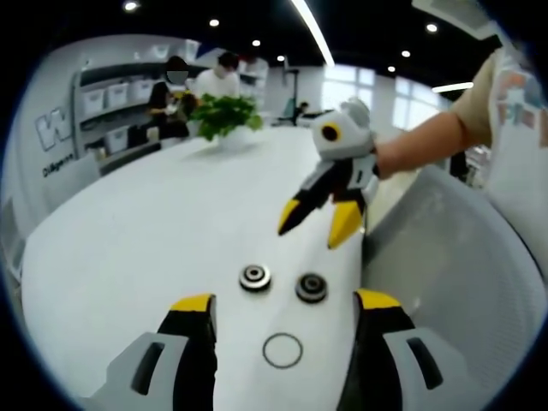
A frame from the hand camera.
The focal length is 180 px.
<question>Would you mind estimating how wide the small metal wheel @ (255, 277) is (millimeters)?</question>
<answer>~42 millimeters</answer>
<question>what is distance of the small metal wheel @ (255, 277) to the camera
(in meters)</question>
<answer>~0.227 meters</answer>
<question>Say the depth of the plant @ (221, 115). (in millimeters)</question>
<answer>~688 millimeters</answer>
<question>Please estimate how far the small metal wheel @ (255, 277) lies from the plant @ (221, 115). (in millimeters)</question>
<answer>~721 millimeters</answer>
